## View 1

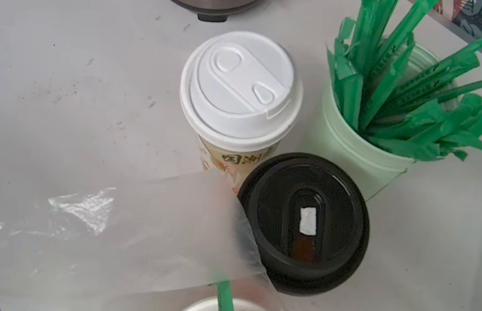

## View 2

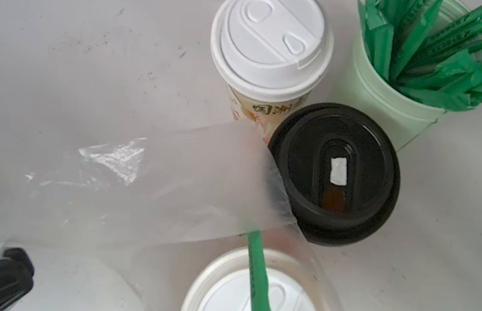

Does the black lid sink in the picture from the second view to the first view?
yes

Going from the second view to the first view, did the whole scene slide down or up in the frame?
down

